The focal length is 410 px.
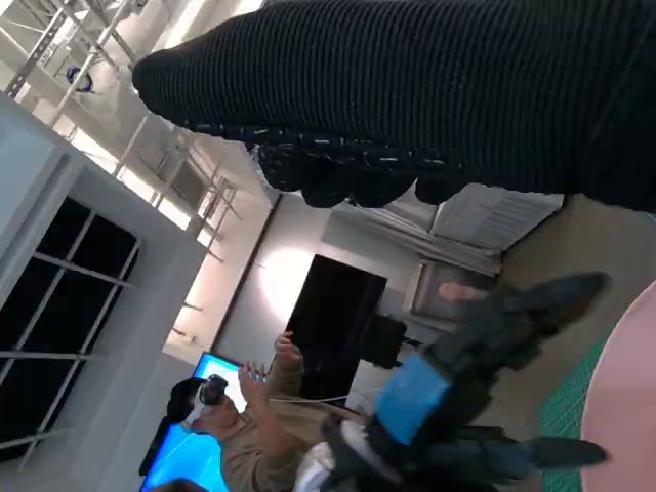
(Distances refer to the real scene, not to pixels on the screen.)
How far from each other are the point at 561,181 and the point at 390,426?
0.17 m

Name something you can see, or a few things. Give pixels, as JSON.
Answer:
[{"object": "person", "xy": [257, 432]}]

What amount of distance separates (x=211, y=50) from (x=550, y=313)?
20.0 centimetres

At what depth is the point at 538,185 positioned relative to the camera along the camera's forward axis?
0.345 feet

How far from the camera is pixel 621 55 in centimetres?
8.4

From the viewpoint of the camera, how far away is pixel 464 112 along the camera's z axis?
10.1 cm

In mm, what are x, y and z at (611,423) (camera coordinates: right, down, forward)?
(192, 121, 277)

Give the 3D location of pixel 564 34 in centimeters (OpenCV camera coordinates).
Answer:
(5.1, -4.5, 8.9)

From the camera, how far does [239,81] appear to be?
0.385ft

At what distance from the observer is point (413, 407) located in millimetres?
219

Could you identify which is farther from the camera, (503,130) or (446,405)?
(446,405)

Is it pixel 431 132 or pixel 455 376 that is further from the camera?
pixel 455 376

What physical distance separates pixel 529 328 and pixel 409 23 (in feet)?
0.57

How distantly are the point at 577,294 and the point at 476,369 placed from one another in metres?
0.07

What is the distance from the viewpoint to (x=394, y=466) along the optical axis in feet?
0.75

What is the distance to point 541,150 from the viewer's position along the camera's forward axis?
0.321 feet

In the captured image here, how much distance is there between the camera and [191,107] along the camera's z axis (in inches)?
4.82
